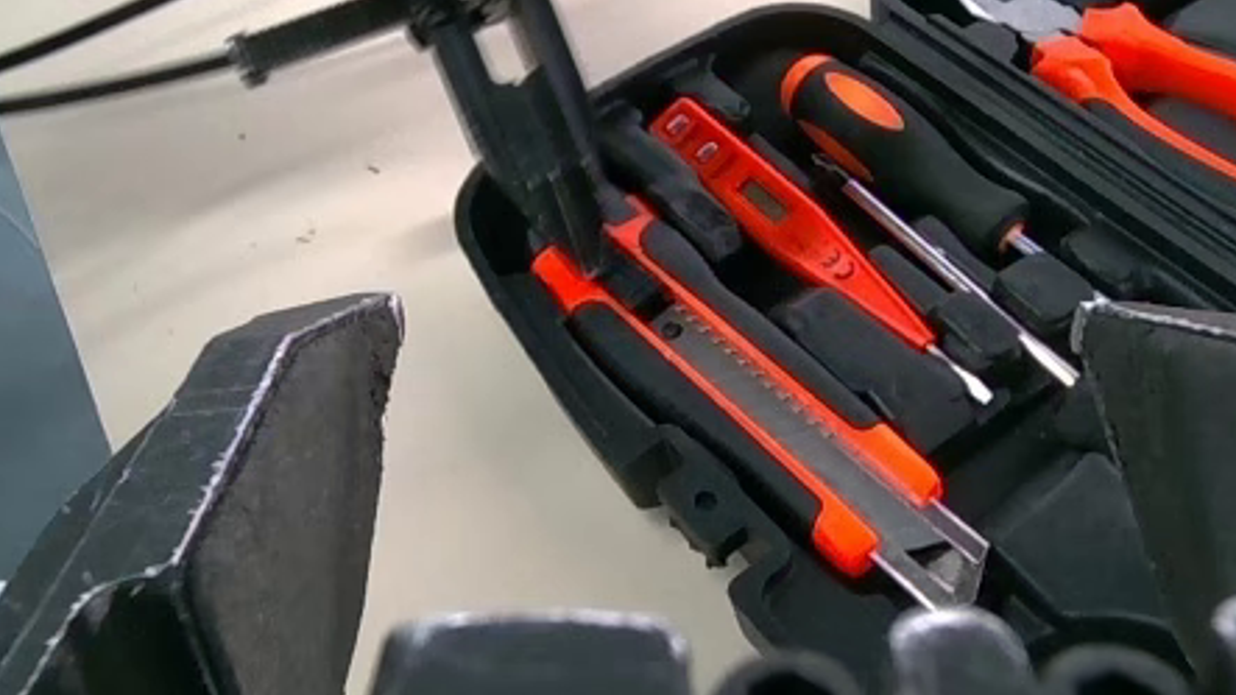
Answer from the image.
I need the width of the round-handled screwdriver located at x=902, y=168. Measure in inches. 0.9 in
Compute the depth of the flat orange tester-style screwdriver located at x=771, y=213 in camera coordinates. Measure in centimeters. 29.2 cm
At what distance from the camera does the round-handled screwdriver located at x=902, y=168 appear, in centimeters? 29.7 cm
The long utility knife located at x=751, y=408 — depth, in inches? 9.9 in
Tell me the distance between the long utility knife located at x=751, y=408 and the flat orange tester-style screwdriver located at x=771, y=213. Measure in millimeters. 62 mm
